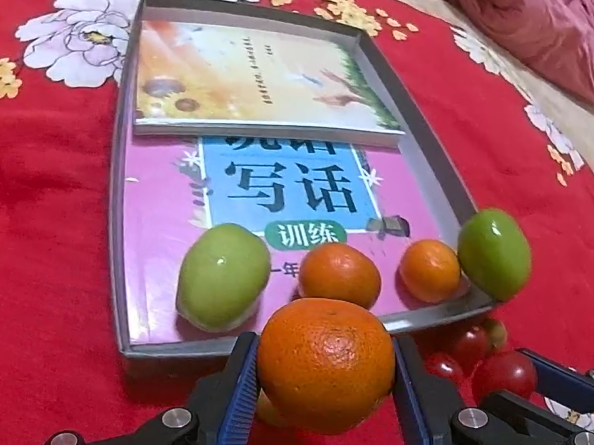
Hey, how wide's the green fruit at x=226, y=270? Use centimeters.
The real width of the green fruit at x=226, y=270 is roughly 3.6 centimetres.
Across, is the smaller orange at x=430, y=268 bigger than 7 centimetres?
No.
Please report the distance between the lens and the smaller orange at x=430, y=268. Use centimeters.
From the viewpoint of this photo, the smaller orange at x=430, y=268 is 21.8 centimetres away.
